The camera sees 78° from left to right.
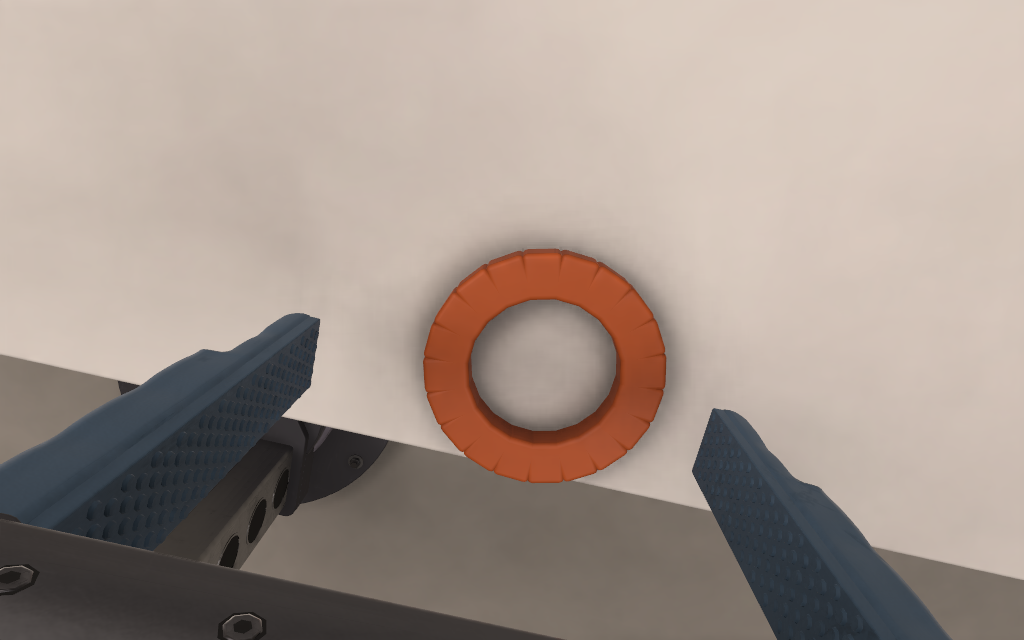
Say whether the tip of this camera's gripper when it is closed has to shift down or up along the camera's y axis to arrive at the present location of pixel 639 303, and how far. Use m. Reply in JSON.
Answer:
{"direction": "up", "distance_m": 0.031}

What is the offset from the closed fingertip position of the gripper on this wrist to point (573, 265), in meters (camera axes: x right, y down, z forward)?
(0.022, -0.044, 0.016)

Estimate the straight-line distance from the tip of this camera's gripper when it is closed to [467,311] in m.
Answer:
0.039

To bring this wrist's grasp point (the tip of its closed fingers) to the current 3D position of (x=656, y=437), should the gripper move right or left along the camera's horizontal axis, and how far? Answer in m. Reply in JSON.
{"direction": "right", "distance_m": 0.058}

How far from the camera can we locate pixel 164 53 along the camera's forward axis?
222mm

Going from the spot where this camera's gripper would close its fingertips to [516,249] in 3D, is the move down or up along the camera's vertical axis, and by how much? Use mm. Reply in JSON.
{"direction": "up", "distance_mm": 51}

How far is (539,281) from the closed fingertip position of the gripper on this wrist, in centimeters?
4.4

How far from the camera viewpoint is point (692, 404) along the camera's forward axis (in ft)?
0.819

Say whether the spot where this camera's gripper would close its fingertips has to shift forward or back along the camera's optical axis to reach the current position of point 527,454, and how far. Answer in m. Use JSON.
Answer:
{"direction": "forward", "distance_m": 0.035}

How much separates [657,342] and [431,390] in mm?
85

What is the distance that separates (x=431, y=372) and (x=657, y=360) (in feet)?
0.273

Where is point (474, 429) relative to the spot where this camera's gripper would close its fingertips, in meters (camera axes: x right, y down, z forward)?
(-0.014, 0.016, 0.033)

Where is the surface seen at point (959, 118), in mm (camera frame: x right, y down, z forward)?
(156, -70, 220)

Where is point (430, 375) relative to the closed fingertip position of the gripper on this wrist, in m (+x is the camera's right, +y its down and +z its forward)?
(-0.030, -0.004, 0.028)

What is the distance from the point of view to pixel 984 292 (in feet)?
0.772

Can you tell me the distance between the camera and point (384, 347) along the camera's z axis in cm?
24.7

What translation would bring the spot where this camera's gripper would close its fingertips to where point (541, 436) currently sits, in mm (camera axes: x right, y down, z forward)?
(12, 21, 41)

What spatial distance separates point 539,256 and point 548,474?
0.085m

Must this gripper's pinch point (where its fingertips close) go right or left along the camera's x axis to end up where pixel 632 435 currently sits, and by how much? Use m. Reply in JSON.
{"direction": "right", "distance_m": 0.046}

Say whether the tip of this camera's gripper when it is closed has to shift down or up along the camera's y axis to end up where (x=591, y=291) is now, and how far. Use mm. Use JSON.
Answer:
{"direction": "up", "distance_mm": 35}
